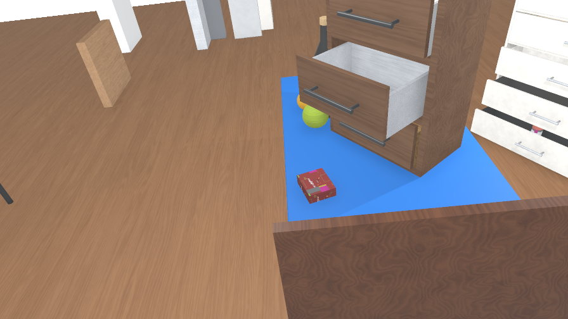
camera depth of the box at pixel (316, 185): 0.9 metres
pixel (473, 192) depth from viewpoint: 0.9 metres
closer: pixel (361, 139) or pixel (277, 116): pixel (361, 139)
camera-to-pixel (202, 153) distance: 2.3 metres
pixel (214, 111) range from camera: 2.7 metres
